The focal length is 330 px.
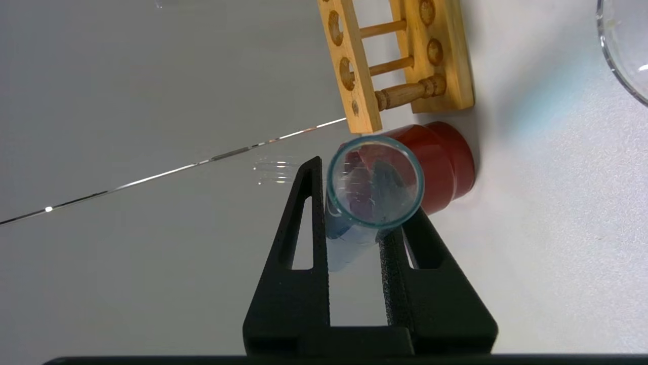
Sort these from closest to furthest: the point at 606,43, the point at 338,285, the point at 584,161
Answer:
the point at 606,43, the point at 584,161, the point at 338,285

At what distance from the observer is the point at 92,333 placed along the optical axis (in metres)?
0.390

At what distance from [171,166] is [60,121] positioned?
118 millimetres

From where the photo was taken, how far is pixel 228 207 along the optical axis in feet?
1.367

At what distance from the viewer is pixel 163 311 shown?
41.2 cm

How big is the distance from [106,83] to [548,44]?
402mm

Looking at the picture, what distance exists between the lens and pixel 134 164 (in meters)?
0.375

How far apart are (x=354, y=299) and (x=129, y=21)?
0.465 meters

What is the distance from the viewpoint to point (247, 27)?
0.391m

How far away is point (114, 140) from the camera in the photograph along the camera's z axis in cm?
36.5

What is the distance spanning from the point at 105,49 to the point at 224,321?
35.8 centimetres

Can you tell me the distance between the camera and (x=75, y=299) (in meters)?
0.378

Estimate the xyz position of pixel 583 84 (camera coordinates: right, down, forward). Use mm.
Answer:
(137, -50, 169)

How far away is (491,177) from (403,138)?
7.4 cm

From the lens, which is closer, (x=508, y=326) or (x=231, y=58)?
(x=508, y=326)

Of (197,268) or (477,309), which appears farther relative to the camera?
(197,268)

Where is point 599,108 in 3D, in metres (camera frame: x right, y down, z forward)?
(0.143, -0.037, 0.166)

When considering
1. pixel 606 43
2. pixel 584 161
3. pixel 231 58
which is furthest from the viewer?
pixel 231 58

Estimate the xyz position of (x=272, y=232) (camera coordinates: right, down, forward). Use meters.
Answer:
(-0.065, 0.070, 0.442)

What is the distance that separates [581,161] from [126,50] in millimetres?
421

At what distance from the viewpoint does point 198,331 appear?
0.431 metres

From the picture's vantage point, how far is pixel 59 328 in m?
0.377
